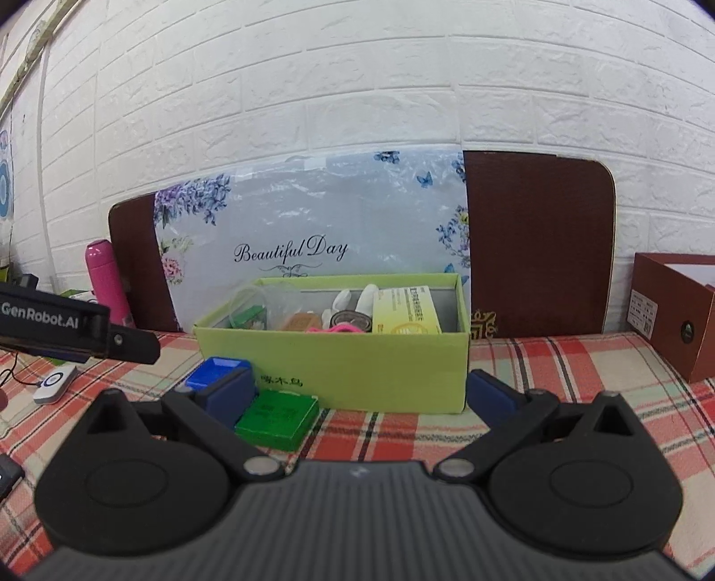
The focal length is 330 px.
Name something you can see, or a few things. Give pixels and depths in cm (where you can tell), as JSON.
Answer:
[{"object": "blue box", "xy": [215, 371]}, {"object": "green box", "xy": [340, 358], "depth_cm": 29.3}]

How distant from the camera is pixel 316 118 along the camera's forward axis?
0.410 m

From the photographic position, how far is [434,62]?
0.353m

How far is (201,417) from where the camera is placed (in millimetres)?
72

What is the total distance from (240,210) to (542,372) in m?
0.445

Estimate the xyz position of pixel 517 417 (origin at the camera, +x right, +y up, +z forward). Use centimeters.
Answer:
(4.0, -3.2, 7.3)

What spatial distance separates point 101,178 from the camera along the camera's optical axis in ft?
1.700

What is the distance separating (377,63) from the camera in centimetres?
36.8

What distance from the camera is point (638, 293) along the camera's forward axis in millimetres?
346

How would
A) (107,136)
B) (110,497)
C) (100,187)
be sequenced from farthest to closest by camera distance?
(100,187)
(107,136)
(110,497)

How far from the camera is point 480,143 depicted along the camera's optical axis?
1.237 ft

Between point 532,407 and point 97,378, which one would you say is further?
point 97,378

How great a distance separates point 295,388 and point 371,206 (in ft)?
0.772

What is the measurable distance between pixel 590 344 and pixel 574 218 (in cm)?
16.4

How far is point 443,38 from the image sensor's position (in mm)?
338

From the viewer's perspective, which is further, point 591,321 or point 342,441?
point 591,321

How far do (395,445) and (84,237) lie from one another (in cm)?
78.6

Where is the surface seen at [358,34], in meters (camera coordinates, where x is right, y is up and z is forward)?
(0.001, 0.348, 0.358)
